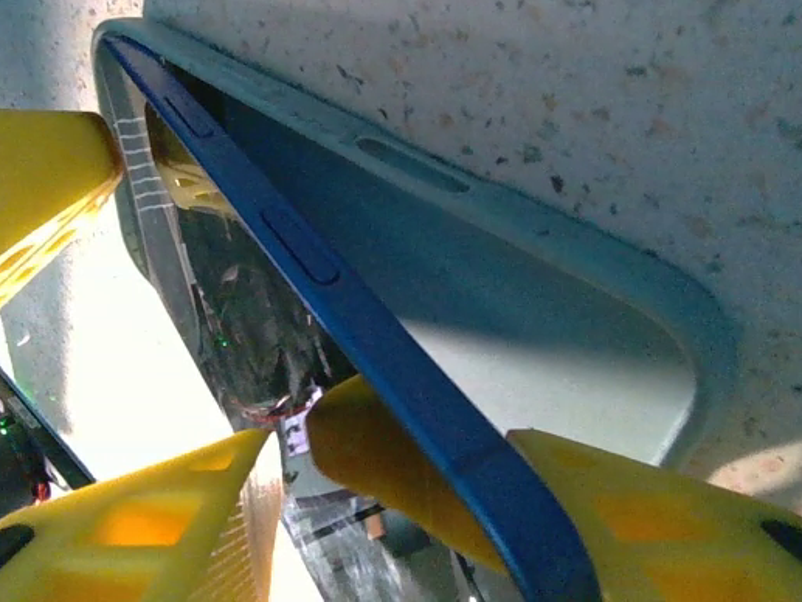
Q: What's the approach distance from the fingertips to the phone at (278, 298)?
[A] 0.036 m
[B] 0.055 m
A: [A]
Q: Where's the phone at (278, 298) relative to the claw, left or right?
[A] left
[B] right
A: [A]
